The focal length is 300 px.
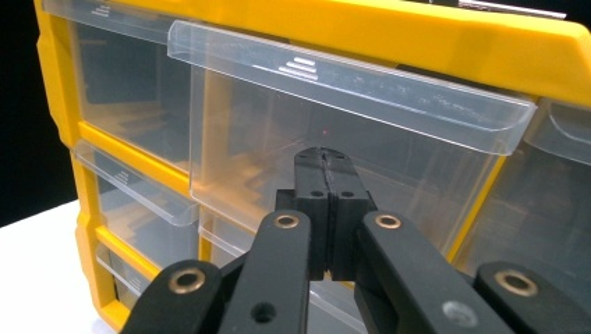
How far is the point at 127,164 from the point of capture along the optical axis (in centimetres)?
20.0

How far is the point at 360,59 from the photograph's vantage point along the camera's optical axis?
0.102 meters

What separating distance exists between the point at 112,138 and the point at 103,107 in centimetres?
2.1

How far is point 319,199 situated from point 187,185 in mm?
116

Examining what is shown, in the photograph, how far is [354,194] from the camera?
0.084 metres

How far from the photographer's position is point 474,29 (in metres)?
0.080

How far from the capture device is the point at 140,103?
183mm

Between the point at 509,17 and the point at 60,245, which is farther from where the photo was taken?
the point at 60,245

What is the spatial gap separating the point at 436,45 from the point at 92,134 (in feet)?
0.724

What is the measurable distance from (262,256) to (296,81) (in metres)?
0.056

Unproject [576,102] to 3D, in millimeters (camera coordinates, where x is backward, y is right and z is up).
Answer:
(-73, 68, 16)

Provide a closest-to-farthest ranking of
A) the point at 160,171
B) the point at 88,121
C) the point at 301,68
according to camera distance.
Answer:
the point at 301,68
the point at 160,171
the point at 88,121

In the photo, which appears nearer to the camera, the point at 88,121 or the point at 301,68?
the point at 301,68

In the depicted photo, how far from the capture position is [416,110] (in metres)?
0.075

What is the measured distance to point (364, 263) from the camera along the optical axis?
78 mm

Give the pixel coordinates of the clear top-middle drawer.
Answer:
[279, 118]

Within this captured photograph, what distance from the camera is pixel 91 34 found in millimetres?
183

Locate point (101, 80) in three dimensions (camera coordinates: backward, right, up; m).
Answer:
(-0.193, -0.124, 0.056)
